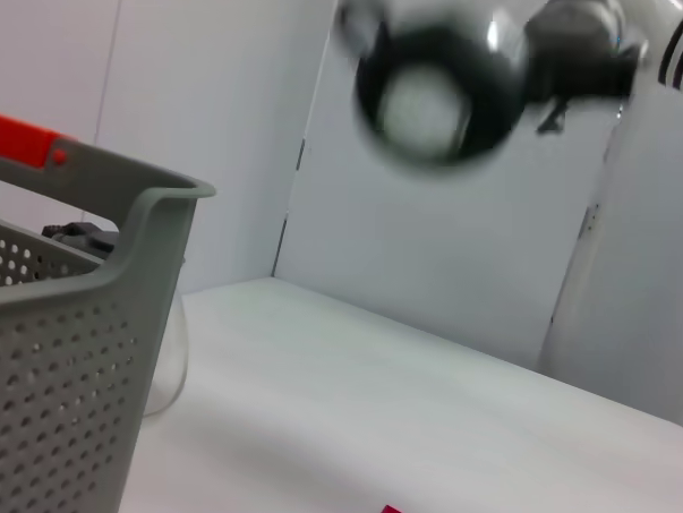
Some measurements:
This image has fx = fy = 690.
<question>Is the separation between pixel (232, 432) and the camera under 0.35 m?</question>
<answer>nope</answer>
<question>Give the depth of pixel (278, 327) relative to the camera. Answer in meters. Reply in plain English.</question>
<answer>0.789 m or so.</answer>
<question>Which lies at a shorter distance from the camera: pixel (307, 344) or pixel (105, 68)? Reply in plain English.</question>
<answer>Pixel (105, 68) is closest.</answer>
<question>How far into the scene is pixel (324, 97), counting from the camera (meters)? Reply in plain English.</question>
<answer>Estimated at 0.968 m.</answer>
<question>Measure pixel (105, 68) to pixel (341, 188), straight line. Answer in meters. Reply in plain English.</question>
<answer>Just about 0.419 m.</answer>
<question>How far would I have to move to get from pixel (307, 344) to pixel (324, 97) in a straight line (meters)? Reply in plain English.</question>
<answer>About 0.383 m apart.</answer>
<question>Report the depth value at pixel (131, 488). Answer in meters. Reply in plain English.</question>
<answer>Approximately 0.420 m.</answer>
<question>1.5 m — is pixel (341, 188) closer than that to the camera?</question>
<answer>yep</answer>
